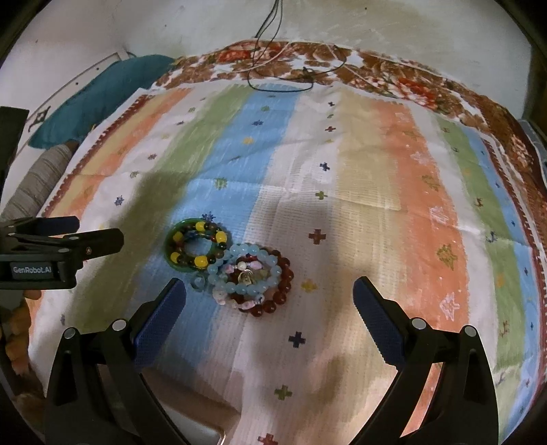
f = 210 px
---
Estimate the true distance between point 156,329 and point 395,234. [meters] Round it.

The distance is about 0.26 m.

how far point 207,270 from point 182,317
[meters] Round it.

The distance is about 0.06 m.

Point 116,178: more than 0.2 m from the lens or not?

yes

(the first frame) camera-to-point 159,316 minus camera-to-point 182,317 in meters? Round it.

-0.12 m, approximately.

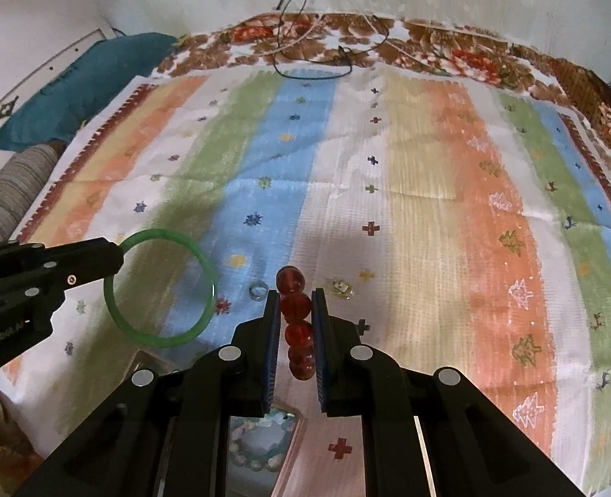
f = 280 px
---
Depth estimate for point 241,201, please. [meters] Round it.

I'd say 0.36 m.

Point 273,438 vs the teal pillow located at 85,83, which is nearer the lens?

It's point 273,438.

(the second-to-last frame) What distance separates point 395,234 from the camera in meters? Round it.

Roughly 0.23 m.

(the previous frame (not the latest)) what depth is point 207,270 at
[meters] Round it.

Its depth is about 0.22 m.

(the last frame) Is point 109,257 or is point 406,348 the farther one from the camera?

Point 406,348 is more distant.

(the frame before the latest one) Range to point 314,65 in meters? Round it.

Roughly 0.55 m from the viewpoint.

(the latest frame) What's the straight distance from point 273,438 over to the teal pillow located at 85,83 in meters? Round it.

The distance is about 0.95 m.

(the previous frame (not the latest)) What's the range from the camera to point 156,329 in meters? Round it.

Estimated at 0.07 m.

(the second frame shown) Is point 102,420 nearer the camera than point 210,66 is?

yes

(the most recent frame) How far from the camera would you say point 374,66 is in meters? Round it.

It's about 0.56 m away.

